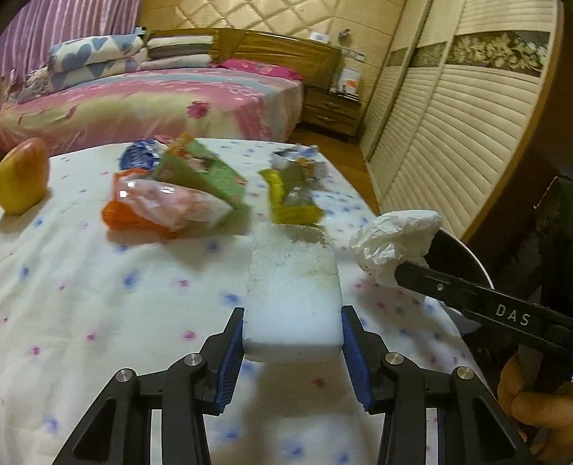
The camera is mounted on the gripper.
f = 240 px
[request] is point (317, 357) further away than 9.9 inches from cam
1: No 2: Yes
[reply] 1
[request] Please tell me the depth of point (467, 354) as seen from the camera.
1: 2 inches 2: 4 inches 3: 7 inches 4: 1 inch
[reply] 3
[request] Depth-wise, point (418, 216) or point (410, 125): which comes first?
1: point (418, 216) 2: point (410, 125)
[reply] 1
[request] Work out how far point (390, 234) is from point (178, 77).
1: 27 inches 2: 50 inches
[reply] 2
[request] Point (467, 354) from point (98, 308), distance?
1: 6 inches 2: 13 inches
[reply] 2
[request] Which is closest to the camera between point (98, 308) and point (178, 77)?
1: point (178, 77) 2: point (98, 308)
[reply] 2
